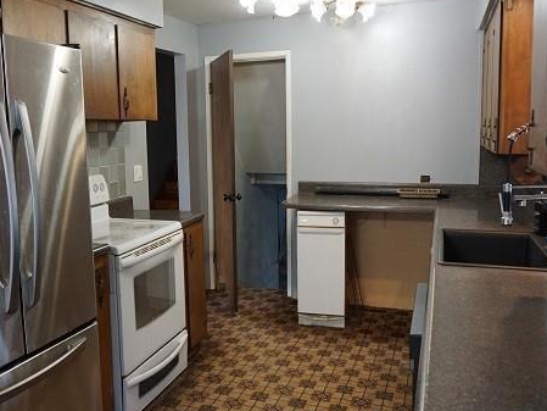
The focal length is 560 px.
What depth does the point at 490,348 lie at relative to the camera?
1.36 m

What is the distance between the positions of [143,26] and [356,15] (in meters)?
1.69

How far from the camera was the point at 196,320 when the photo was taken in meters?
3.42

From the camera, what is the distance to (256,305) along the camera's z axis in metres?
4.57

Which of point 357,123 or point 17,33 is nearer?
point 17,33

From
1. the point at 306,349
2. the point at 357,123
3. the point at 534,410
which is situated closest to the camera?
the point at 534,410

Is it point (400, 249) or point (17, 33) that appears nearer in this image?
point (17, 33)

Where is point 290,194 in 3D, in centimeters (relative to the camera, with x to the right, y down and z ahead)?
(13, -9, 452)

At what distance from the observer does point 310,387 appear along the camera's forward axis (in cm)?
309

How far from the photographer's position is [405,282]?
4412 mm

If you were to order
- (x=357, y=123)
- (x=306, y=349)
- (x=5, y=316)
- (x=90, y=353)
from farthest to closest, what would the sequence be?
(x=357, y=123) → (x=306, y=349) → (x=90, y=353) → (x=5, y=316)

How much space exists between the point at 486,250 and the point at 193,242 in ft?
5.27

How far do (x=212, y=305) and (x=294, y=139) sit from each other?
1.49 metres

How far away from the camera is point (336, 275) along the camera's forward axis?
3.98 m

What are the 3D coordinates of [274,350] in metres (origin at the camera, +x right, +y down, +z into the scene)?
(0.01, 0.93, 3.62)

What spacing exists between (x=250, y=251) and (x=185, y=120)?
1.52 m

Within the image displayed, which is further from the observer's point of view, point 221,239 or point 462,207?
point 221,239

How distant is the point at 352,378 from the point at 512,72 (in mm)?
1802

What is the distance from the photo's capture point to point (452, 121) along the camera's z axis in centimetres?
416

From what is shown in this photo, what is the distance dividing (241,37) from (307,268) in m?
1.94

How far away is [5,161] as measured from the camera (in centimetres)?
163

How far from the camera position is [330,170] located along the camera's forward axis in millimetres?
4463

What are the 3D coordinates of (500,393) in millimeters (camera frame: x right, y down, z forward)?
(438, 365, 1123)
